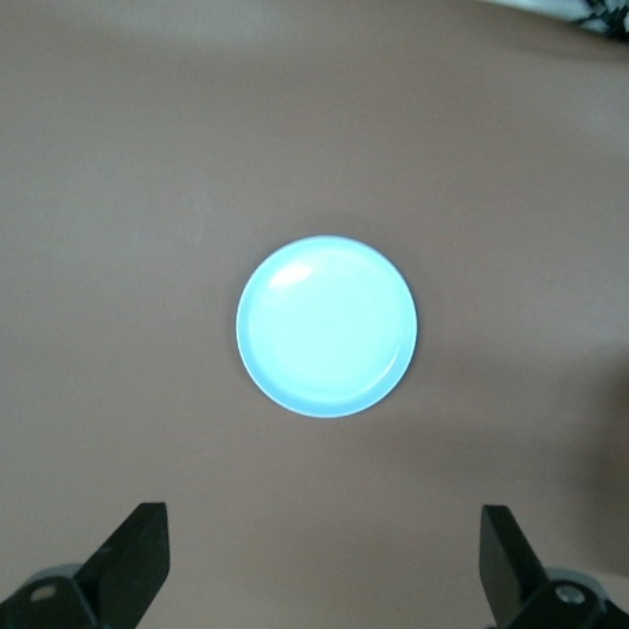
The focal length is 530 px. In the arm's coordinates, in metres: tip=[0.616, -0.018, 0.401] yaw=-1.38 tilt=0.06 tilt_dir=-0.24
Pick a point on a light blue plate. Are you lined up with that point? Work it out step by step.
Light blue plate: at (327, 313)
Where the gripper would land: (338, 380)
Offset right in the image ≈ -0.011 m
Offset up in the image ≈ 0.071 m
Image right, in the arm's axes = (cos(yaw), sin(yaw)) = (cos(-1.38), sin(-1.38)) = (0.190, -0.982)
Image up, in the arm's axes = (-sin(yaw), cos(yaw)) = (0.982, 0.190)
Move = offset right * image right + offset up * image up = -0.011 * (0.190, -0.982) + 0.071 * (0.982, 0.190) = (0.068, 0.024) m
Target = tip + move = (0.616, -0.018) + (0.068, 0.024) = (0.684, 0.006) m
Distance to move = sqrt(0.068^2 + 0.024^2) = 0.072 m
Lined up (within 0.02 m)? 0.072 >= 0.02, so no
